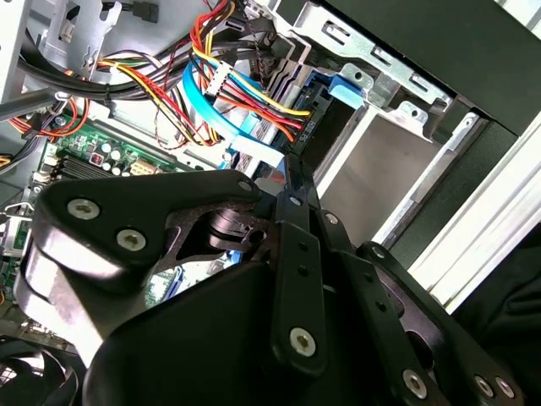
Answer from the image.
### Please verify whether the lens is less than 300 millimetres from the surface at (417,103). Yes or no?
Yes.

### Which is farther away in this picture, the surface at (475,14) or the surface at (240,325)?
The surface at (475,14).

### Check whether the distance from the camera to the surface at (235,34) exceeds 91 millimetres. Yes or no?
Yes.

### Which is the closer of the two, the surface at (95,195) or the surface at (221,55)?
The surface at (95,195).

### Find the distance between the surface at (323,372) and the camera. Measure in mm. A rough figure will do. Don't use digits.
Sixty-three millimetres.

